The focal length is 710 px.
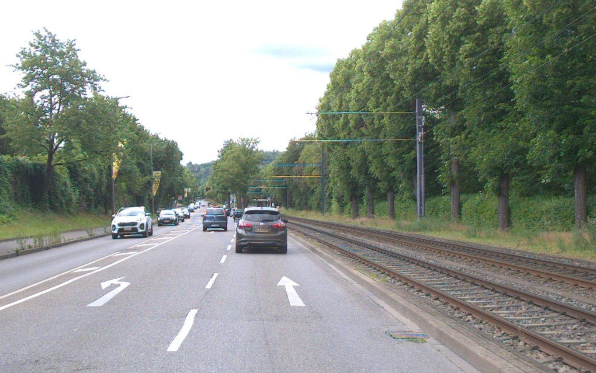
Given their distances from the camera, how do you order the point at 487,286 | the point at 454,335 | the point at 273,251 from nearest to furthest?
the point at 454,335
the point at 487,286
the point at 273,251

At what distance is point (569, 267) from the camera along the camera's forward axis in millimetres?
19188

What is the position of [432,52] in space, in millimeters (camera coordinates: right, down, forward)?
(6772, -6406, 35950)

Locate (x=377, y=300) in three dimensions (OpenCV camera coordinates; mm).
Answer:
(1345, 1836, 11949)

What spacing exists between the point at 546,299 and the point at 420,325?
149 inches

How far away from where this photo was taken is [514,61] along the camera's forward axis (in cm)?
2845

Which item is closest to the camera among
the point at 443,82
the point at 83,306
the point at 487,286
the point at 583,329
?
the point at 583,329

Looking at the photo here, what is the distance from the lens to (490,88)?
3472 cm

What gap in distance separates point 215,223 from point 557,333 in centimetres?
3654

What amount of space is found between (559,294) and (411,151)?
37.4 m

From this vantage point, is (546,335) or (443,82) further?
(443,82)

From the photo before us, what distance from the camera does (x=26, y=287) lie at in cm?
1388

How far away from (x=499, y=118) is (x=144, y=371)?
3086cm

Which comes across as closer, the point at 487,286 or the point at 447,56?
the point at 487,286

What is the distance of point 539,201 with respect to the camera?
32.8 meters

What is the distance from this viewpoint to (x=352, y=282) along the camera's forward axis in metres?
14.9

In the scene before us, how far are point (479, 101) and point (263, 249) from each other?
1524cm

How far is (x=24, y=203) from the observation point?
47.1 m

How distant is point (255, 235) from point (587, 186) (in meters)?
17.1

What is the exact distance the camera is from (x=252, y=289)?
13.3 m

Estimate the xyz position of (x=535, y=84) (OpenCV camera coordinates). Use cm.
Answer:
(902, -367, 2714)

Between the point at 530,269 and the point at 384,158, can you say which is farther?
the point at 384,158

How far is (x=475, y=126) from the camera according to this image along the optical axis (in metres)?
35.8
